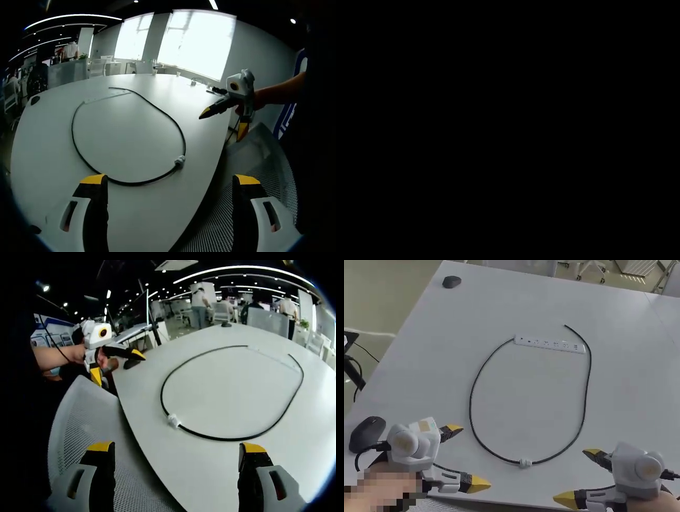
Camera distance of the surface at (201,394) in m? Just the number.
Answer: 0.285
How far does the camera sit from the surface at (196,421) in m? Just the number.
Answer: 0.231
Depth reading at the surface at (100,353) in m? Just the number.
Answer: 0.249
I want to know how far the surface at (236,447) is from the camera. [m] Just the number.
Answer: 0.163
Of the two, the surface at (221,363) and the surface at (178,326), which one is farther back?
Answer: surface at (178,326)
